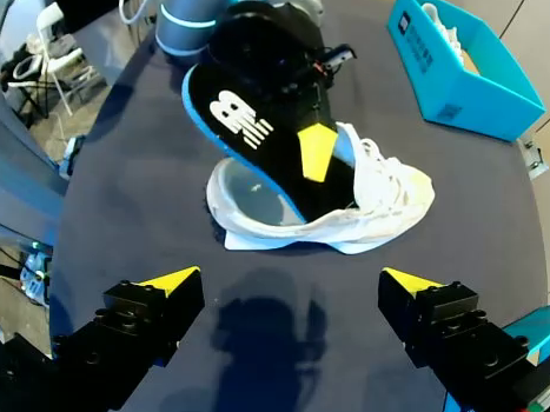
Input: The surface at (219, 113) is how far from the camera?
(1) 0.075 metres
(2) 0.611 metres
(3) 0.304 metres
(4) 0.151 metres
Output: (4) 0.151 metres
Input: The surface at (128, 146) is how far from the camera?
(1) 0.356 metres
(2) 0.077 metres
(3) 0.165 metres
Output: (1) 0.356 metres
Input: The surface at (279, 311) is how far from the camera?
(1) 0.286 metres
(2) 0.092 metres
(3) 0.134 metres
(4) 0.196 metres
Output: (1) 0.286 metres
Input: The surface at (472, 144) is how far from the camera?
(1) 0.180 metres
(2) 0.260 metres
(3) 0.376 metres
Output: (3) 0.376 metres
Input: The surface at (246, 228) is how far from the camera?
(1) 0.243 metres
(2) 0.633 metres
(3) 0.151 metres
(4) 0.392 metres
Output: (1) 0.243 metres
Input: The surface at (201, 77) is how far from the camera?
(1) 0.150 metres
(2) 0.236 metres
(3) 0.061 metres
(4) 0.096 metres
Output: (1) 0.150 metres
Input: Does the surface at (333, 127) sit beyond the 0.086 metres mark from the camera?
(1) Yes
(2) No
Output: (1) Yes
